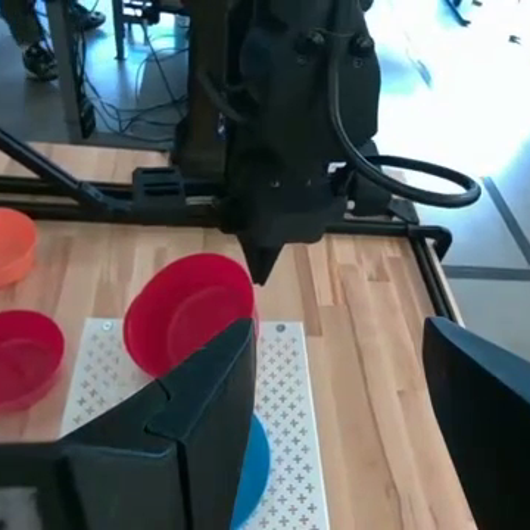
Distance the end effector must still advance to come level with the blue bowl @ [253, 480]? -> 7.2 inches.
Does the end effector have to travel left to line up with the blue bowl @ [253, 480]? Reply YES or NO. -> YES.
